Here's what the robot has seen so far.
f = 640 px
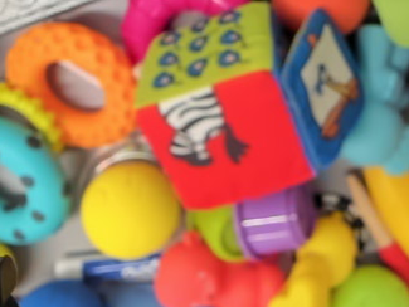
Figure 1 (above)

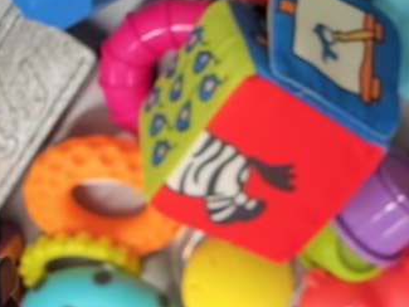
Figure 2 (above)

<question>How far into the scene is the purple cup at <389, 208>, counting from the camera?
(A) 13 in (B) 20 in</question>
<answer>(A)</answer>
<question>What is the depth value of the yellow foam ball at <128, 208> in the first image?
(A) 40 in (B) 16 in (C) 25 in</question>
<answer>(B)</answer>
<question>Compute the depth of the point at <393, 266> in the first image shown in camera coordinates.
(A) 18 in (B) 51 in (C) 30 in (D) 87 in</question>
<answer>(A)</answer>
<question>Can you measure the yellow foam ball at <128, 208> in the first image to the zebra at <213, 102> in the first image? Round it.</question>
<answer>5 in</answer>
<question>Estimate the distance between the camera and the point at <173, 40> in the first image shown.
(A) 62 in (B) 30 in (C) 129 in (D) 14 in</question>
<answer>(D)</answer>
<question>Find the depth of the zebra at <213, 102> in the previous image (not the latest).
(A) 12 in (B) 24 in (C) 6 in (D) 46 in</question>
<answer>(A)</answer>
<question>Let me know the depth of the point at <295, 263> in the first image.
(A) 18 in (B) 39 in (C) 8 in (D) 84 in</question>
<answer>(A)</answer>
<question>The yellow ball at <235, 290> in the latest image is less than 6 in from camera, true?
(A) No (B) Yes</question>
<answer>(A)</answer>
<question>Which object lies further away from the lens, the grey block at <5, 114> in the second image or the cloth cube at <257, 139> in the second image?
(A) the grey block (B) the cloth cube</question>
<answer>(A)</answer>
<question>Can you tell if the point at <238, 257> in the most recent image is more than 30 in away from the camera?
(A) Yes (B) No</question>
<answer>(B)</answer>
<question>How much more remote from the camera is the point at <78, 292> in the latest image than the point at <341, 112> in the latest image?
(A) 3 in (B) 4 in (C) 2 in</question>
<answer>(B)</answer>
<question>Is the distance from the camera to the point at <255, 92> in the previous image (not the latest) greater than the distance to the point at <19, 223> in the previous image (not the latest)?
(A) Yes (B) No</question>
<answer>(B)</answer>
